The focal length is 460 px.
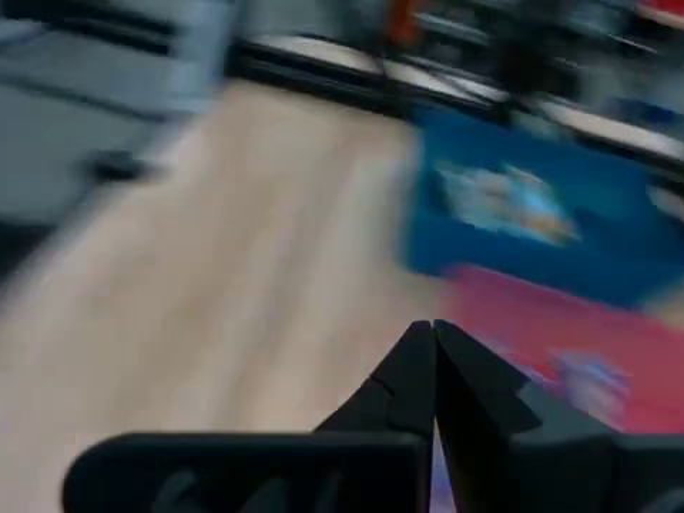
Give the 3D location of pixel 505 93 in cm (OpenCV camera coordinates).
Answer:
(19.9, -19.9, 55.1)

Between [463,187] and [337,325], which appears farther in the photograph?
[463,187]

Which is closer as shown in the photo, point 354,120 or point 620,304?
point 620,304

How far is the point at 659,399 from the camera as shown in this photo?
336mm

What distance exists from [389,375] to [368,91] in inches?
21.55

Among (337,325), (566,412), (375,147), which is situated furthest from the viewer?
(375,147)

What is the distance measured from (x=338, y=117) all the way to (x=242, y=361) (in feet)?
1.11

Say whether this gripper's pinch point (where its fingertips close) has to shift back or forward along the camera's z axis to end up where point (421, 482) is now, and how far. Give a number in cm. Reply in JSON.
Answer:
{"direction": "back", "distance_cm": 7.0}

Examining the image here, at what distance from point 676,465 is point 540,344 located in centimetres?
35.0

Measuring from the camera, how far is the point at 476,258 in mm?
372

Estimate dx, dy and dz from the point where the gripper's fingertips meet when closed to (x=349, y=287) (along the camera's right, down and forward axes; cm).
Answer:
(-1.4, 0.5, 26.7)

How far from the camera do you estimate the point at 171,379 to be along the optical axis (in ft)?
0.99

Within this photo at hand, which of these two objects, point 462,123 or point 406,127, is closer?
point 462,123

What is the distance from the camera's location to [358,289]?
37.5 cm

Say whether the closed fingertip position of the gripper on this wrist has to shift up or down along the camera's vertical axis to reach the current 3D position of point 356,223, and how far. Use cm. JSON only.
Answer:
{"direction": "up", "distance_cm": 5.0}

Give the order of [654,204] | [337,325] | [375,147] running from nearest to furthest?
[337,325]
[654,204]
[375,147]

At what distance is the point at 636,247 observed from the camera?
43.7cm

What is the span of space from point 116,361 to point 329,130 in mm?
335

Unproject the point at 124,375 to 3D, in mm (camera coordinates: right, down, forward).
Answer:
(-134, 74, 301)

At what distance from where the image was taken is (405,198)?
0.47m

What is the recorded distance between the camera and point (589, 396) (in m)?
0.32

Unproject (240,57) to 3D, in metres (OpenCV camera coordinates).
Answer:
(-0.122, -0.241, 0.579)

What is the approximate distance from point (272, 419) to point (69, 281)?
179 mm

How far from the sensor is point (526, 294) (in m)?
0.32

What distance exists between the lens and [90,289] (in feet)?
1.12

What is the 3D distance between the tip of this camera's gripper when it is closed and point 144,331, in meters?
0.27

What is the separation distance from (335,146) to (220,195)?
0.483ft
